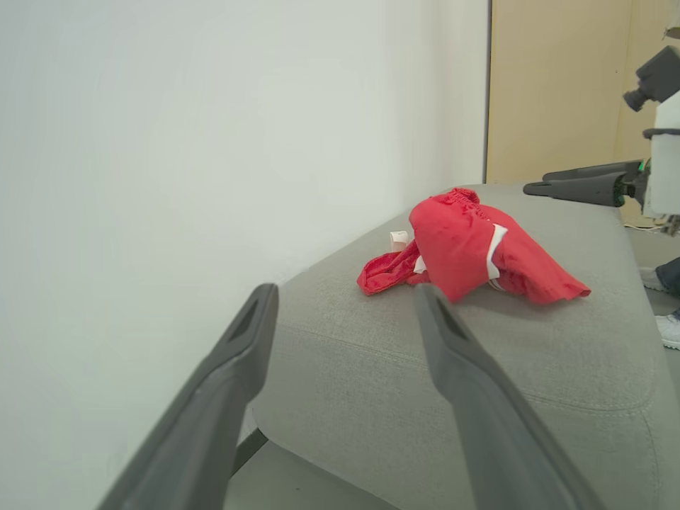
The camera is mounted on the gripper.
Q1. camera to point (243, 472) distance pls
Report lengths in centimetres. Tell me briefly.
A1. Roughly 62.7 centimeters.

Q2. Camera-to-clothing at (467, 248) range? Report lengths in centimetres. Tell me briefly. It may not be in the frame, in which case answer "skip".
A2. Roughly 33.5 centimeters.

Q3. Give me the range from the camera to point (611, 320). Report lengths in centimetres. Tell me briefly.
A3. 36.2 centimeters from the camera.

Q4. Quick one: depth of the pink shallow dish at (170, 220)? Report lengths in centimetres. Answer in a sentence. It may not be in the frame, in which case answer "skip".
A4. skip

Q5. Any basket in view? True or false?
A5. False

